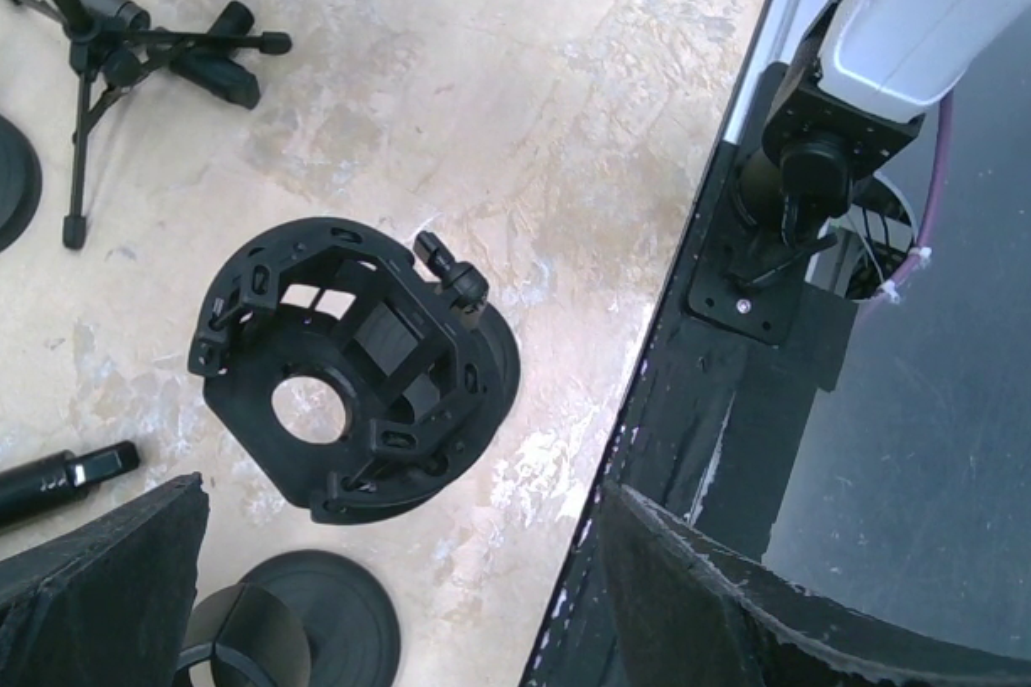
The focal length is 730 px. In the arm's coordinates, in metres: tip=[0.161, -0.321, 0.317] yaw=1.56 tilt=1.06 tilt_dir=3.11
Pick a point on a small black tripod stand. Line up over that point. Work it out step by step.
Small black tripod stand: at (101, 17)
Going straight down, the gripper lands at: (405, 511)
Offset right in the image ≈ -0.198 m
Offset up in the image ≈ 0.312 m
Image right, in the arm's axes = (cos(yaw), sin(yaw)) = (cos(1.56), sin(1.56)) = (0.011, 1.000)
Image up, in the arm's axes = (-sin(yaw), cos(yaw)) = (-1.000, 0.011)
Move = offset right * image right + offset up * image up = -0.198 * (0.011, 1.000) + 0.312 * (-1.000, 0.011) = (-0.314, -0.195) m
Target = tip + move = (0.161, -0.321) + (-0.314, -0.195) = (-0.153, -0.516) m
Distance to move = sqrt((-0.314)^2 + (-0.195)^2) = 0.370 m
Already lined up (within 0.02 m)? 0.370 >= 0.02, so no
